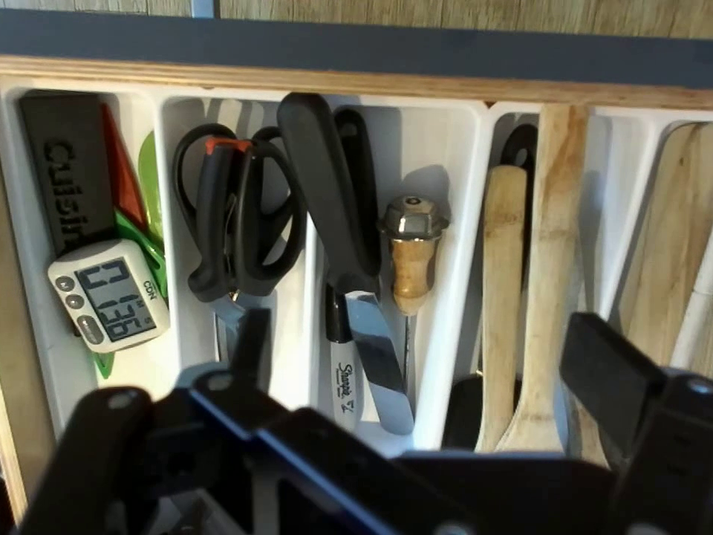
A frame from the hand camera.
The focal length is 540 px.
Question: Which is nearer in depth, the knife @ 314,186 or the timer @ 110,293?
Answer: knife

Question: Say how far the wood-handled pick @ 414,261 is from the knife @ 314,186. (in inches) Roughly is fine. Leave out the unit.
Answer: 4

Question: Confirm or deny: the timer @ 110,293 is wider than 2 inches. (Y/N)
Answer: Y

